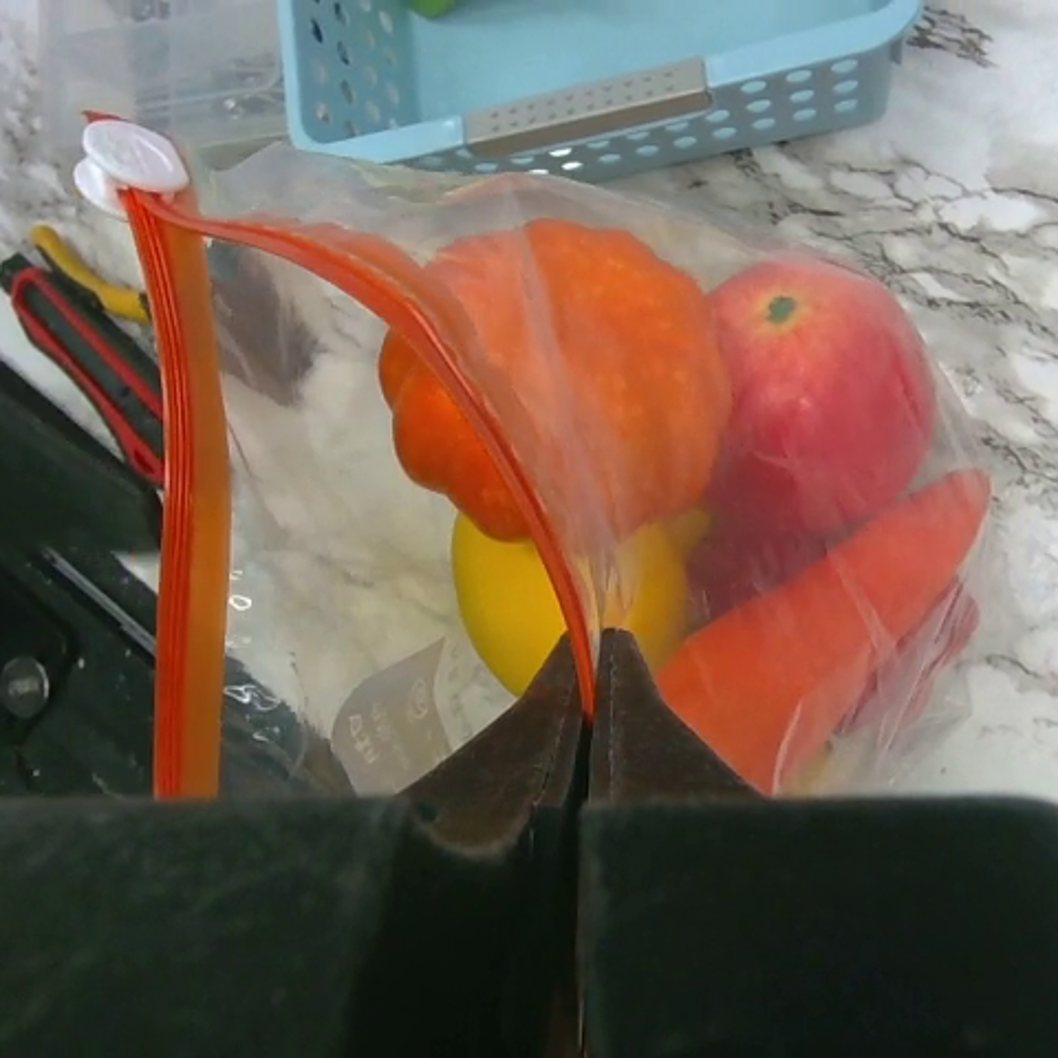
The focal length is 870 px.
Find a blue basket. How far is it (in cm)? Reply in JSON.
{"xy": [589, 89], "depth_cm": 26.6}
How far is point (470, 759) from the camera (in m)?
0.090
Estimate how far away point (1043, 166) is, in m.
0.309
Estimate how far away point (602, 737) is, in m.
0.096
